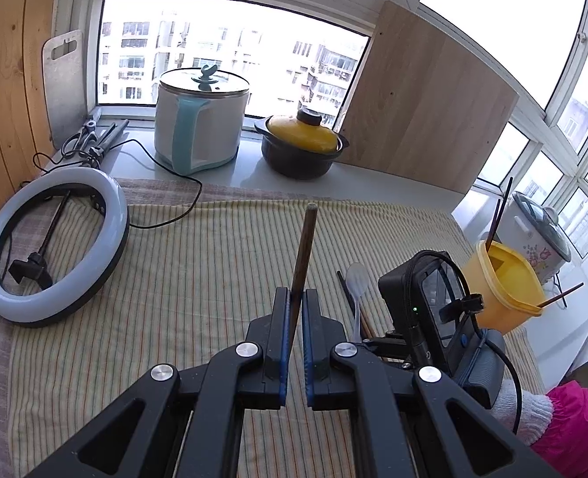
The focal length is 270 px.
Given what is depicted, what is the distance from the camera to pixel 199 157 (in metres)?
0.407

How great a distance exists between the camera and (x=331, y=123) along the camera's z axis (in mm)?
654

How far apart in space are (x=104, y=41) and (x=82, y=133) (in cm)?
21.7

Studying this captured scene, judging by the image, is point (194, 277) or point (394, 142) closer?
point (194, 277)

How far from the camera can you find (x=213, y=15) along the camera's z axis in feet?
1.327

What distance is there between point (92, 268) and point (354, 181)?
1.736ft

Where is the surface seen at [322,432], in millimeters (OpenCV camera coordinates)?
(29, 200, 228)

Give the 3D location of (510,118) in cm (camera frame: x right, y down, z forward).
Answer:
(77.5, -41.7, 66.5)

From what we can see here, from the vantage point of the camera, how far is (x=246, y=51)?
0.487 meters

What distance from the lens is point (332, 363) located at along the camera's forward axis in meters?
0.080

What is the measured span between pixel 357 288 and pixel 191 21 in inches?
23.81

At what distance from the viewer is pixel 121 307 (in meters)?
0.250

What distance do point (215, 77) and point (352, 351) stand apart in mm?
483

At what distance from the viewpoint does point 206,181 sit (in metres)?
0.442

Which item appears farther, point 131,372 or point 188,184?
point 188,184

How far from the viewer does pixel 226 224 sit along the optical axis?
38.4 centimetres

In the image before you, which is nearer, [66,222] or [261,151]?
[66,222]

